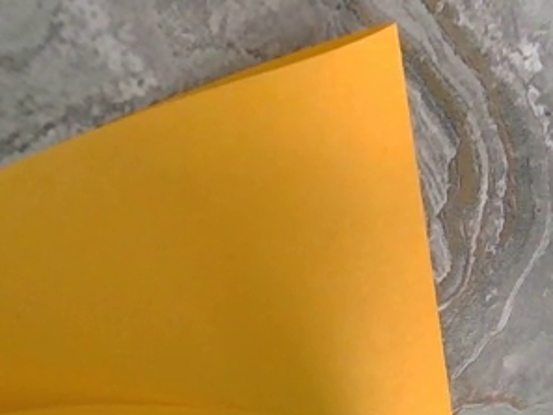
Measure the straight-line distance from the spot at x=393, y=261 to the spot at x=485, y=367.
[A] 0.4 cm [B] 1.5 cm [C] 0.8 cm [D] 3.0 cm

D

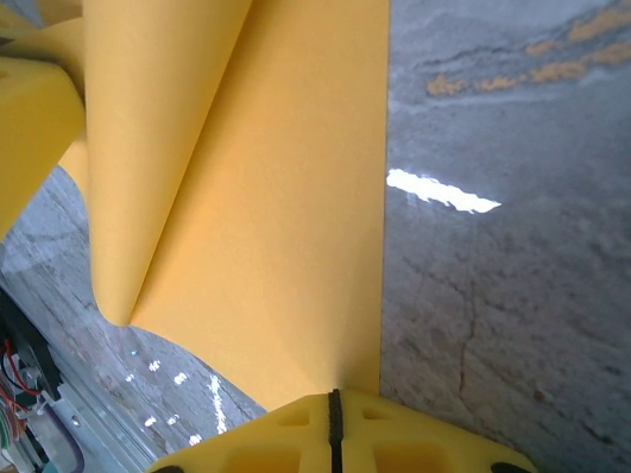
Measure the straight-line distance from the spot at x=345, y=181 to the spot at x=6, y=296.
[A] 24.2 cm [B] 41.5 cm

B

